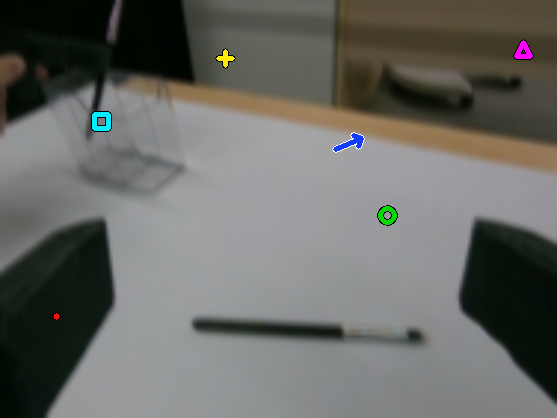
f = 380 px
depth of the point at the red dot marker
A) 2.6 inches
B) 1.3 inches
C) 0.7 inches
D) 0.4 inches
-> A) 2.6 inches
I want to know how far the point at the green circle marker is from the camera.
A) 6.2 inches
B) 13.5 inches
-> B) 13.5 inches
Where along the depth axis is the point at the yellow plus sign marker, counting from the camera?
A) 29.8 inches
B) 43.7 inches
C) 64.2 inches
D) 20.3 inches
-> C) 64.2 inches
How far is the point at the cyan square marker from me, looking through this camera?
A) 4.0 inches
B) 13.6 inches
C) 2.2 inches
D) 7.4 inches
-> B) 13.6 inches
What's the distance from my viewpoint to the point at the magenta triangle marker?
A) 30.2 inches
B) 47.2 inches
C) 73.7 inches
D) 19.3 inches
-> B) 47.2 inches
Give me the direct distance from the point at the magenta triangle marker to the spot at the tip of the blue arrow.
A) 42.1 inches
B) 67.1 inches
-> A) 42.1 inches
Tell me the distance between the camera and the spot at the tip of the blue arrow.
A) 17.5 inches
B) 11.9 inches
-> A) 17.5 inches
